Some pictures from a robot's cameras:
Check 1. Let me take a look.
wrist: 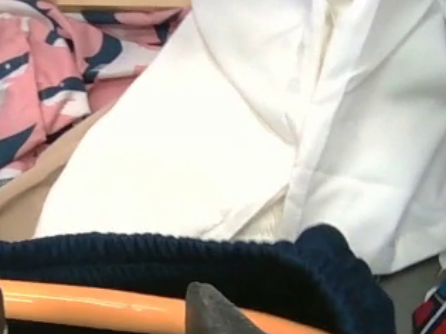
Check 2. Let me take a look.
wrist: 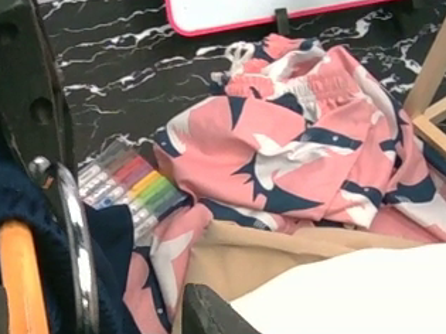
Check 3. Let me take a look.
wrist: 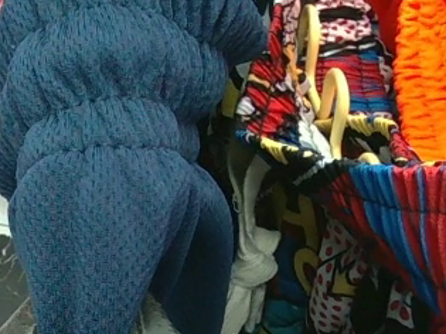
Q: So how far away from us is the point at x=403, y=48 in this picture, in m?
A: 0.286
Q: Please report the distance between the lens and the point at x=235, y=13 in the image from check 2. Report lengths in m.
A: 0.733
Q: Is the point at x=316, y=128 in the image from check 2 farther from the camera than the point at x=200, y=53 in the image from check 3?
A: Yes.
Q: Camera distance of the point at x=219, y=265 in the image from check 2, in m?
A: 0.541
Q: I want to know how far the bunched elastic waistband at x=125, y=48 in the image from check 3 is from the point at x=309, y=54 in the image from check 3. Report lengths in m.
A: 0.158
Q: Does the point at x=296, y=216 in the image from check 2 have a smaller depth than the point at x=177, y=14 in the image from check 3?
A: No.
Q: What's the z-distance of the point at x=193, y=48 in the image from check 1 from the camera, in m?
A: 0.521
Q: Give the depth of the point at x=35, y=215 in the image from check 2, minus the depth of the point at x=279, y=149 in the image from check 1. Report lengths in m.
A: -0.278
